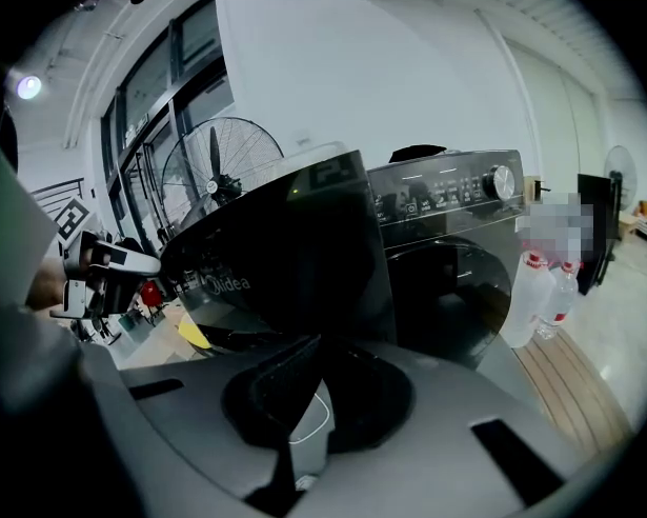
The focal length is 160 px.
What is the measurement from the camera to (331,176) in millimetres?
90

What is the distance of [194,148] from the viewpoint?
119.6cm

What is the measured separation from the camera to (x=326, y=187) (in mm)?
92

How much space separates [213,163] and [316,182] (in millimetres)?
936

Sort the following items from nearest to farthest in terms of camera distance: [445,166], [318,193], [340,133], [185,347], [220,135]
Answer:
[318,193] → [445,166] → [220,135] → [340,133] → [185,347]

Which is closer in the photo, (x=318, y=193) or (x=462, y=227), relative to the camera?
(x=318, y=193)

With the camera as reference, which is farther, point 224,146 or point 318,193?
point 224,146

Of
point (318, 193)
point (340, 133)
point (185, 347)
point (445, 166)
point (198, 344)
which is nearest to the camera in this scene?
point (318, 193)

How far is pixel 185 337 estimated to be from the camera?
507mm

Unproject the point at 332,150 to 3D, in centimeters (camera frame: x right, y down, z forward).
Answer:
(1.9, -22.1, 28.5)

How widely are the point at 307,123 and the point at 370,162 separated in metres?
0.459

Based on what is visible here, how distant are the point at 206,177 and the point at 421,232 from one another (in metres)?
1.910

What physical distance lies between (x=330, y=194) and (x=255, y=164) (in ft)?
2.876

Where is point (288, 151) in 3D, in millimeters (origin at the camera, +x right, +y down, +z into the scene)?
(-221, -687, 885)

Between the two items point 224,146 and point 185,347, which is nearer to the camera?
point 224,146

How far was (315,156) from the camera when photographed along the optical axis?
0.949ft

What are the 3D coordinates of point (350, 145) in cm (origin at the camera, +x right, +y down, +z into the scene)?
(16.4, -67.6, 82.4)

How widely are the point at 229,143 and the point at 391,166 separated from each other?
2.978 feet

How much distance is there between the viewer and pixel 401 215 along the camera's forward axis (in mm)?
246

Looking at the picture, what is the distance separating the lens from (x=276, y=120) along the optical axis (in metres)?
0.801

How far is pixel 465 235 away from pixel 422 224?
9.5cm

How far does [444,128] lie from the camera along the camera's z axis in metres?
0.672

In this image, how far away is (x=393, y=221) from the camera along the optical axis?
252mm
